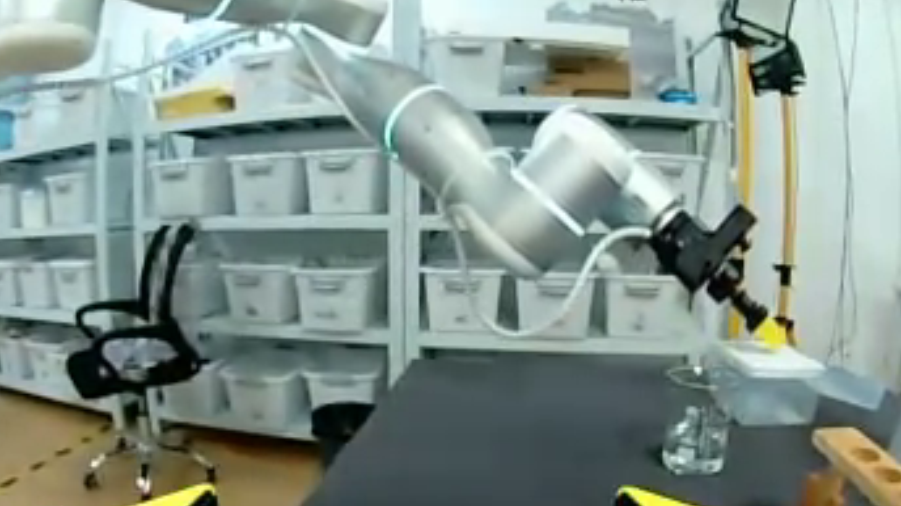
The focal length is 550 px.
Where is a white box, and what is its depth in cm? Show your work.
Position in the image: (347, 179)
Opposite edges: (308, 183), (384, 179)
Apparent size = sqrt((384 - 308)^2 + (183 - 179)^2) = 76 px
Actual size: about 28.6 cm
Depth = focal length * actual size / apparent size = 550 * 28.6 / 76 = 207.0 cm
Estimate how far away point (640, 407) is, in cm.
59.0
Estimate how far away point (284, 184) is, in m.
2.018
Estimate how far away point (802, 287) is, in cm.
210.2
